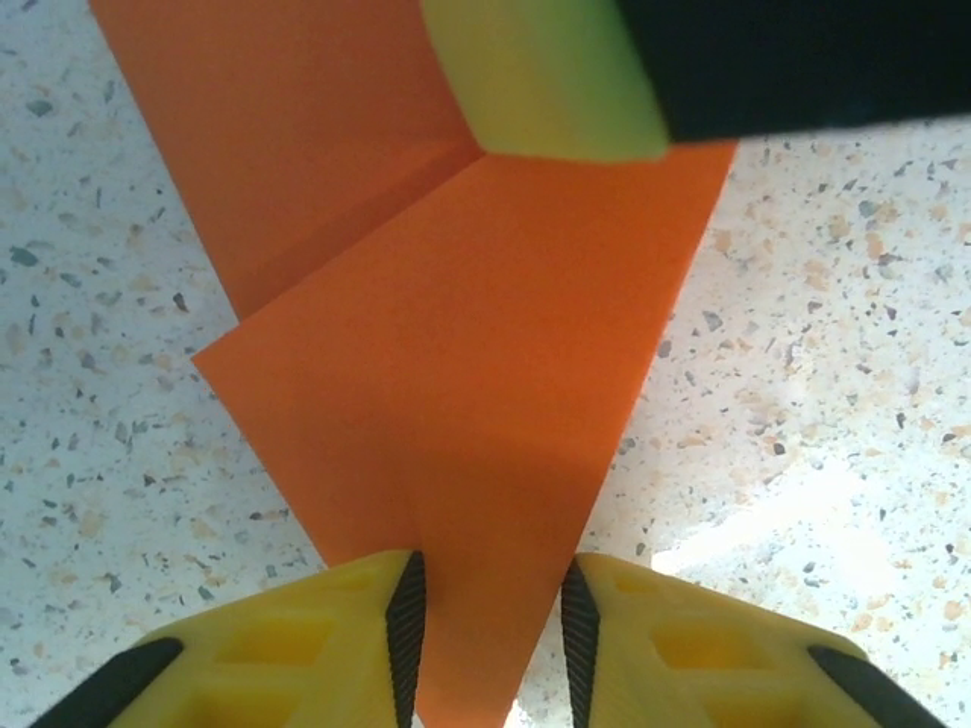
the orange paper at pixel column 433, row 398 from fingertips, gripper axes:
1 centimetre left; 3 centimetres up; 1 centimetre forward
